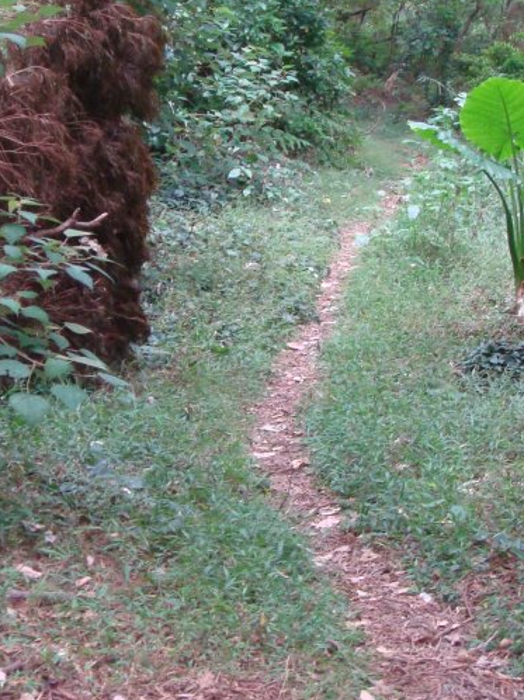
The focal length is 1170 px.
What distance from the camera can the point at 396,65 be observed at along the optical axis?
27508mm

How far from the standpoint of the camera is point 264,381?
7.65m

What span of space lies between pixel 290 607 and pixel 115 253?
322 cm

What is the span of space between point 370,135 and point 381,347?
13.8m

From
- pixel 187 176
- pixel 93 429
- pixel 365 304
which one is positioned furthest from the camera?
pixel 187 176

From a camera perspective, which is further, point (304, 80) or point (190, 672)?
point (304, 80)

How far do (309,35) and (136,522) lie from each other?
561 inches

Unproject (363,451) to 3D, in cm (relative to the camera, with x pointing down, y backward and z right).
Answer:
(54, -628, 54)

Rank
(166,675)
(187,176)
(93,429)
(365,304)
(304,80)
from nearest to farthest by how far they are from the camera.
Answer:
(166,675), (93,429), (365,304), (187,176), (304,80)

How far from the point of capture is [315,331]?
29.5ft

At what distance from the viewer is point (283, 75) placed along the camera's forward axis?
1425cm

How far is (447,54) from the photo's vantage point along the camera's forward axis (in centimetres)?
2721

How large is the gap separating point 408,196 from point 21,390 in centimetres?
790

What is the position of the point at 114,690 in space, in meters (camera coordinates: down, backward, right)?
(1.12, -3.88, -0.49)

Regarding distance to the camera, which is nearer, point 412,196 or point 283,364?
point 283,364

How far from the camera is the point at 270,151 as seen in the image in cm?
1403

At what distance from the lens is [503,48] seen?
25431 millimetres

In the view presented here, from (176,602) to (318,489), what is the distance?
71.0 inches

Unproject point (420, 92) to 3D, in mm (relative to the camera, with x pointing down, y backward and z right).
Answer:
(-5892, -26682, 3620)

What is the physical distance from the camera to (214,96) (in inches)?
476

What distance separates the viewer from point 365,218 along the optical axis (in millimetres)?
13565

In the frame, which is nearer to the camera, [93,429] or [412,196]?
[93,429]

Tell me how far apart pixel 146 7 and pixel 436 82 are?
1797 cm
